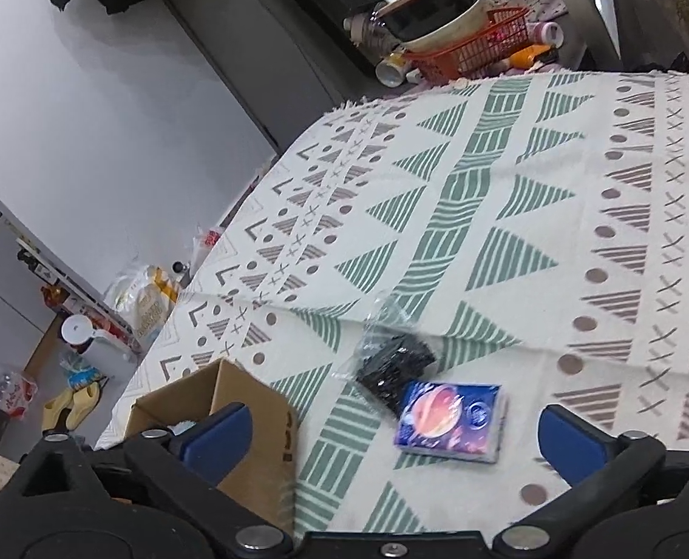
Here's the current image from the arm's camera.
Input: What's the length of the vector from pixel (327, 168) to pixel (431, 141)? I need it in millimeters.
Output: 170
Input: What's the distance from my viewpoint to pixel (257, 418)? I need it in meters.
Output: 0.343
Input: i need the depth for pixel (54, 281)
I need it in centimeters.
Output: 151.3
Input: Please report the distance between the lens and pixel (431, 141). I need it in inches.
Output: 21.8
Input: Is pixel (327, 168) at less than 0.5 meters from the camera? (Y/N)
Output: N.
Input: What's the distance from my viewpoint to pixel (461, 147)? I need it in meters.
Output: 0.514
